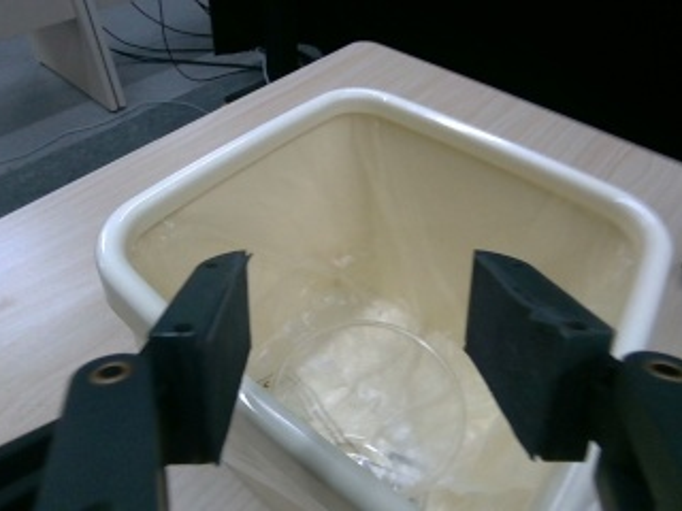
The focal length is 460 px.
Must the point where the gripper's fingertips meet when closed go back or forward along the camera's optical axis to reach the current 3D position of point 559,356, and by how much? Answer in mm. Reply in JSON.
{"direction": "back", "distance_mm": 41}

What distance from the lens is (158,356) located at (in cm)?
7.0

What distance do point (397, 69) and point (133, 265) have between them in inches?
18.63

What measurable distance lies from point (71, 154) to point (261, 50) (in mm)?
917

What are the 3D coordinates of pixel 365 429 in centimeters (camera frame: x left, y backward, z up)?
(-1.3, -25.7, -9.7)

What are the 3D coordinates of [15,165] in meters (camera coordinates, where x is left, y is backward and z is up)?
(1.023, -1.412, 0.285)

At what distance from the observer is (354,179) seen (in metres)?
0.254

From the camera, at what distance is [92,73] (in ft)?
5.137

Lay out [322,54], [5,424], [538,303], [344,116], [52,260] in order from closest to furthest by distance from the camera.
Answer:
1. [538,303]
2. [344,116]
3. [5,424]
4. [52,260]
5. [322,54]

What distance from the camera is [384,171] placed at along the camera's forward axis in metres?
0.246

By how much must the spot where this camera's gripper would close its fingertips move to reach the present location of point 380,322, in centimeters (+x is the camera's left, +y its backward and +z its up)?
(-1.9, -18.8, -3.6)

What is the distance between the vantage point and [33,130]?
5.027ft

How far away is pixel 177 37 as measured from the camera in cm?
196.0

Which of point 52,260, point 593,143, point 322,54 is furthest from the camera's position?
point 322,54

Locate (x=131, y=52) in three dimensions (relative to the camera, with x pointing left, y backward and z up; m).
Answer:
(0.873, -1.884, 0.846)

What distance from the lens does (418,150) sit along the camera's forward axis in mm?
226

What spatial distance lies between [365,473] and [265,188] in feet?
0.450

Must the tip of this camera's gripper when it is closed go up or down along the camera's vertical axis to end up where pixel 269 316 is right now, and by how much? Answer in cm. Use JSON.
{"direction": "down", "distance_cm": 2.8}

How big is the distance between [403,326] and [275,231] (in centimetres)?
11.6

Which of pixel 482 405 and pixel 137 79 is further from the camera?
pixel 137 79

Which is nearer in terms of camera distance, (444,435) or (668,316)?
(444,435)

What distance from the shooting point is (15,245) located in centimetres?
34.0

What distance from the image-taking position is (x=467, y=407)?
10.50 inches

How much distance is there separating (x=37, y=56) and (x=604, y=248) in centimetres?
225.4

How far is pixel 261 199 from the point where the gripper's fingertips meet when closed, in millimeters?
111

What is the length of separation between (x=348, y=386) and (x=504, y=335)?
196mm

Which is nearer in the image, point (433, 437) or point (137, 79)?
point (433, 437)
